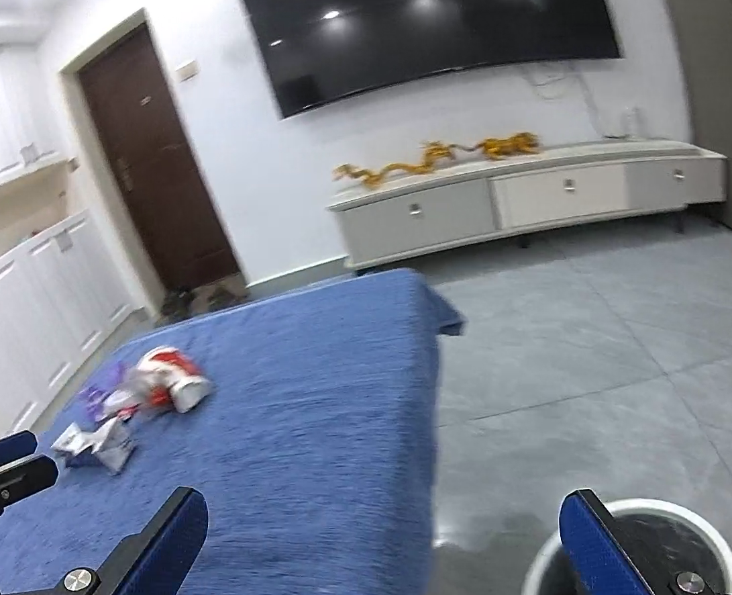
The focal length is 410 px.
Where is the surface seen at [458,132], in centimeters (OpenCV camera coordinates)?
(39.1, -73.8, 169.6)

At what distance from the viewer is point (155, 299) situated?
9.050ft

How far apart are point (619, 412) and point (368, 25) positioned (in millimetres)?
1649

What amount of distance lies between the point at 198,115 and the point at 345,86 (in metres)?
0.722

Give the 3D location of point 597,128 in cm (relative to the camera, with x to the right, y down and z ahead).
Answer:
(103.9, -83.5, 159.9)

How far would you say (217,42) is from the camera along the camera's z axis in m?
1.588

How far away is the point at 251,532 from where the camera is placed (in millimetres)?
250

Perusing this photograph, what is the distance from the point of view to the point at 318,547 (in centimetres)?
22.5

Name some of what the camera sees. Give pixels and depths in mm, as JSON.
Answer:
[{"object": "white bin", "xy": [537, 594], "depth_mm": 300}]

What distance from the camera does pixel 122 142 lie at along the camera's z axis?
95.01 inches

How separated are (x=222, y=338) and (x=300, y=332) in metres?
0.147

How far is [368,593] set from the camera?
0.618 ft

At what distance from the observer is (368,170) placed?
1707mm

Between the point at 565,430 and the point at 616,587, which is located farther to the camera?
the point at 565,430

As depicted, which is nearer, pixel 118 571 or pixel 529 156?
pixel 118 571

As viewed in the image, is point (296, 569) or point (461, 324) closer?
point (296, 569)

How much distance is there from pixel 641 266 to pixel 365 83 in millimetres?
1308

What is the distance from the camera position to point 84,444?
395 mm
